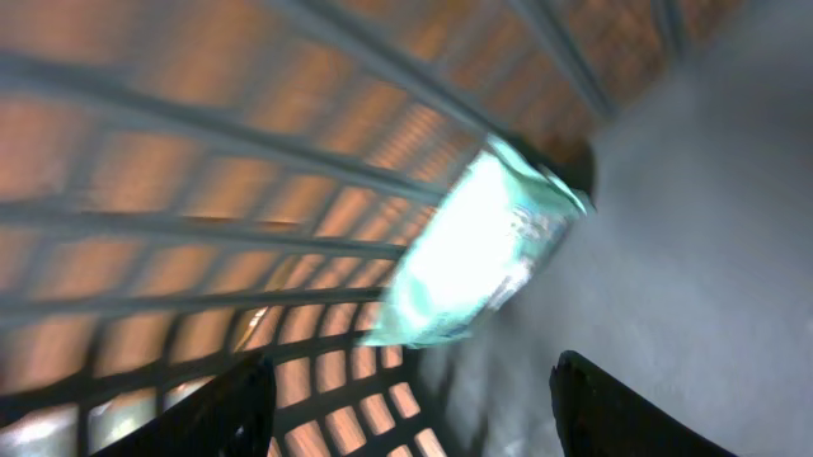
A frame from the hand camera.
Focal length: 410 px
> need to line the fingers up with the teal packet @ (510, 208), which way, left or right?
Right
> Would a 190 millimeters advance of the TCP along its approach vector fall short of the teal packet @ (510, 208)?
No
